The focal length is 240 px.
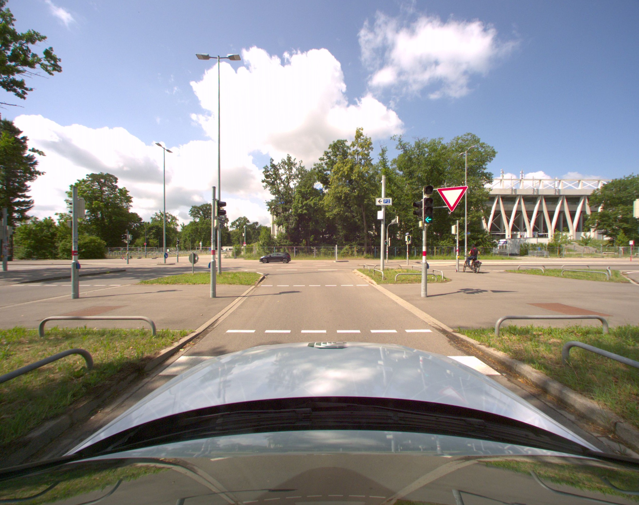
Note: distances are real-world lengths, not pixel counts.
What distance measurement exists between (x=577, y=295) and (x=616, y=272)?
1054cm

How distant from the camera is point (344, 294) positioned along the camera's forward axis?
835 cm

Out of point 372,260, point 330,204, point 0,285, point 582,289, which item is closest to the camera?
point 582,289

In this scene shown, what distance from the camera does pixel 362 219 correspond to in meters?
45.8

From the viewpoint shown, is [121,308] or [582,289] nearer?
[121,308]

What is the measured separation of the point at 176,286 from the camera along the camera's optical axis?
9.86m

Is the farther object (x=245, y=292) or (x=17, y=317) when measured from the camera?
(x=245, y=292)

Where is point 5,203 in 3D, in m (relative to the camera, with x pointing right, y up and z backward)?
(-55.84, 8.32, -41.89)

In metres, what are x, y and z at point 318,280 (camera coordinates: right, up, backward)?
(-0.29, -1.44, -11.85)

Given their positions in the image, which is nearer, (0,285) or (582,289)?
(582,289)

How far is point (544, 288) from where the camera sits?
8802mm

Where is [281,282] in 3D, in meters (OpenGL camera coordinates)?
(-1.95, -1.45, -11.04)

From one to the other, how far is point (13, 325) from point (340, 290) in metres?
8.01

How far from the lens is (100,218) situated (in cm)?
6244

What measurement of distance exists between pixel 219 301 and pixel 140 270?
14.4m

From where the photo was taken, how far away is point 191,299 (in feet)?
23.7

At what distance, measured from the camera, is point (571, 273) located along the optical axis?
540 inches

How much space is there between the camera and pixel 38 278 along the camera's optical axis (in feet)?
39.1

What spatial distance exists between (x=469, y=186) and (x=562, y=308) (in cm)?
385

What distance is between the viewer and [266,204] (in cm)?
4246

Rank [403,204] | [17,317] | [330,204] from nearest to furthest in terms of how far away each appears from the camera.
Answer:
[17,317], [330,204], [403,204]

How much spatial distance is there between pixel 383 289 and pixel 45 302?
10.6 m

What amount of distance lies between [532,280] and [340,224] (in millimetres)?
33527
